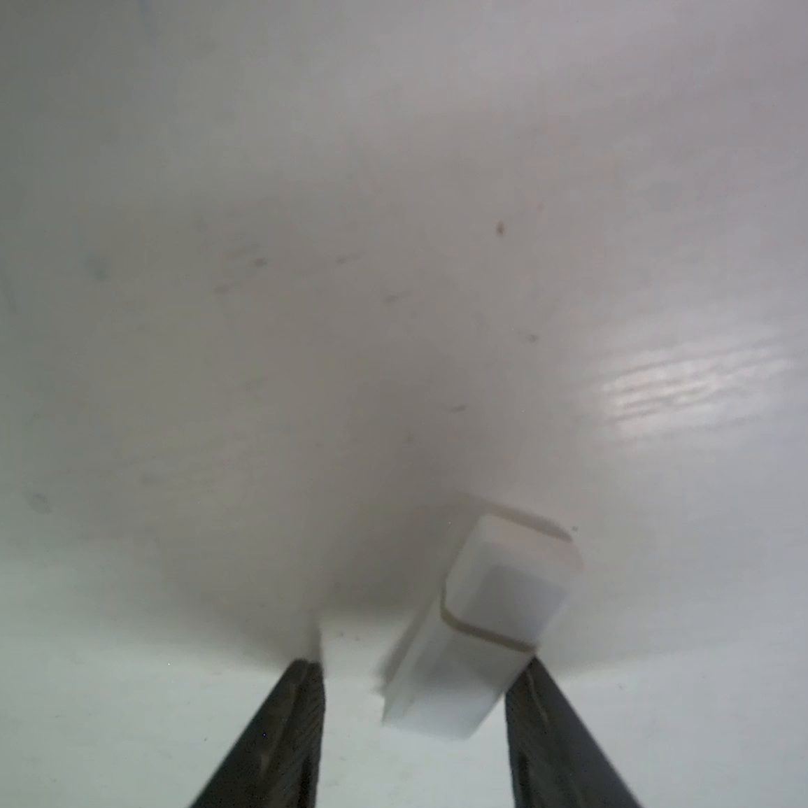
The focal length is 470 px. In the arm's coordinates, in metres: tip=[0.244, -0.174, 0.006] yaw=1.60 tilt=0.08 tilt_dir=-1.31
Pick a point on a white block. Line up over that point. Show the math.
White block: pixel (480, 626)
Where the gripper would land: (421, 680)
Offset right in the image ≈ 0.011 m
Offset up in the image ≈ 0.019 m
Image right, in the arm's axes = (cos(yaw), sin(yaw)) = (cos(1.60), sin(1.60)) = (-0.029, 1.000)
Image up, in the arm's axes = (-sin(yaw), cos(yaw)) = (-1.000, -0.029)
Move = offset right × image right + offset up × image up = 0.011 × (-0.029, 1.000) + 0.019 × (-1.000, -0.029) = (-0.019, 0.010) m
New position = tip + move = (0.244, -0.174) + (-0.019, 0.010) = (0.225, -0.164) m
Distance to move = √((-0.019)² + 0.010²) = 0.021 m
Already lined up (within 0.02 m)? 0.021 ≥ 0.02, so no
